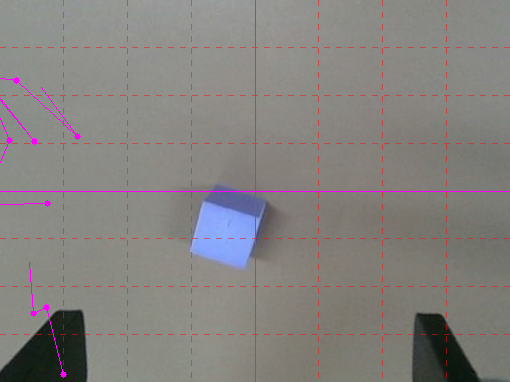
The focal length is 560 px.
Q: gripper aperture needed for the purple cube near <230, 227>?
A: 6.5 cm
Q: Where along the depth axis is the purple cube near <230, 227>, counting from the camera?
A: 57.2 cm
